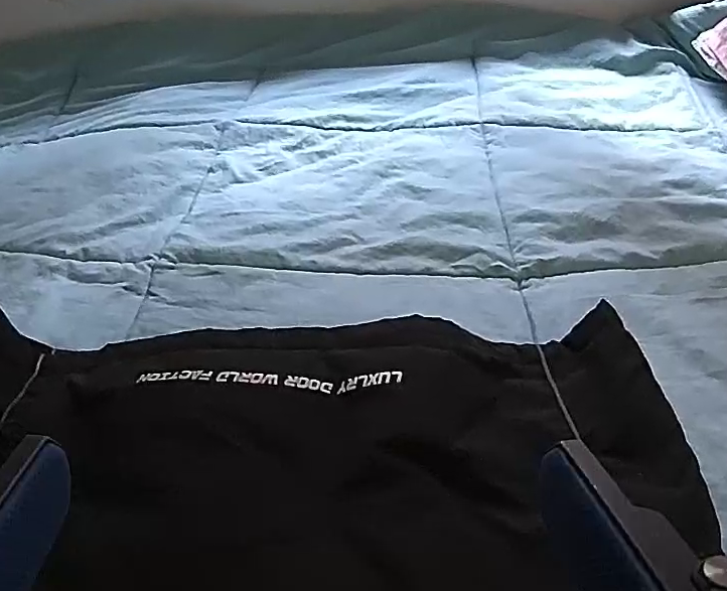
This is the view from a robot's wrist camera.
The spot at 334,280 is at a depth of 615mm.
In camera coordinates, the spot at 596,312 has a depth of 439mm.
From the lens, the spot at 687,356 is about 494mm away.
Between the spot at 565,154 and the spot at 425,510, the distance is 593mm.
Ranking the spot at 425,510 and the spot at 565,154 by depth, the farther comes out as the spot at 565,154.
A straight line from the spot at 155,450 to the spot at 235,490 would be 59mm long.
The distance between the camera and the spot at 235,490 comes out to 330mm.
